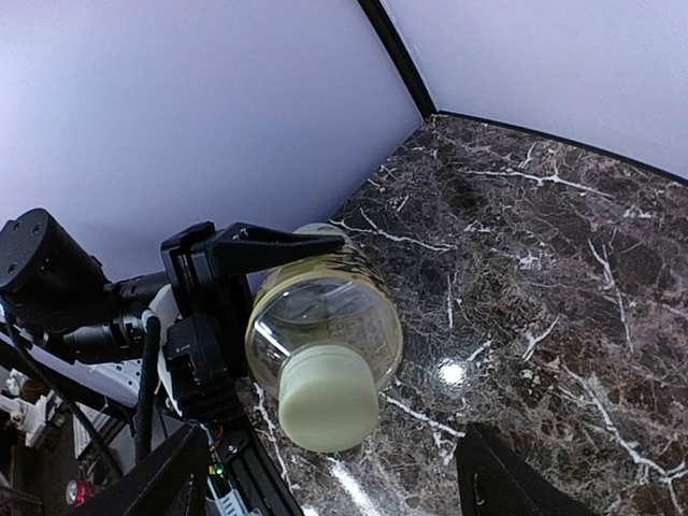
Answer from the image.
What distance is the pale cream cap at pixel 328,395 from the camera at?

9.9 centimetres

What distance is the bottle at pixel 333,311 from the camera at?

14.3 centimetres

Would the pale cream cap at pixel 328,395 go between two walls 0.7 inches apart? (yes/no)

No

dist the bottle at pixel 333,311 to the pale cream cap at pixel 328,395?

4.8 centimetres

